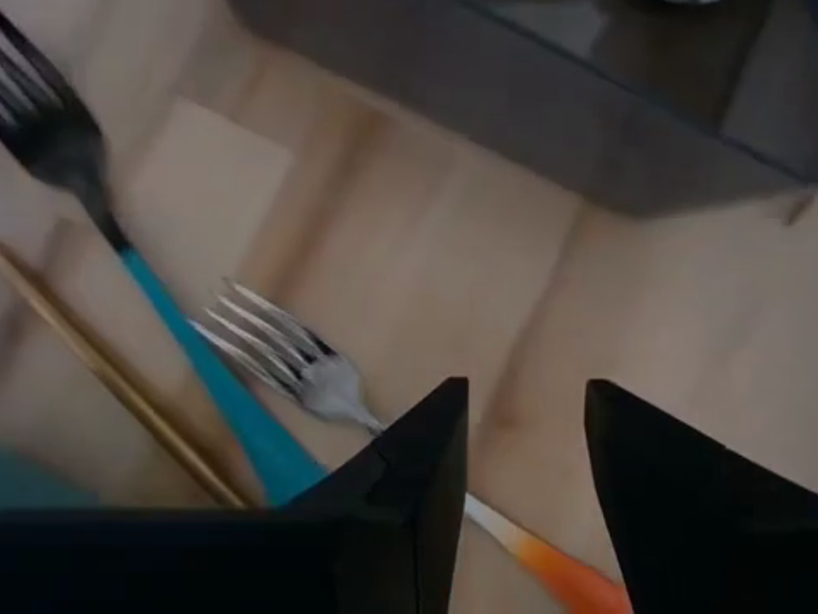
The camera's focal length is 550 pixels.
- which direction should the robot hand go, and how much, to face the fork at (21, 96) straight on
- Left: 6.0 in, up: 2.4 in.
- How big is the sideways gap from the hand to the blue handle at (288, 469), and which way?
- Left: 2.8 in.
- gripper pushed 0.95 in where it points... still short of the blue handle at (288, 469)?
- Yes.
- After a 2 in push forward along its pointing axis, is the end effector still shy of the fork at (21, 96)?
- Yes.
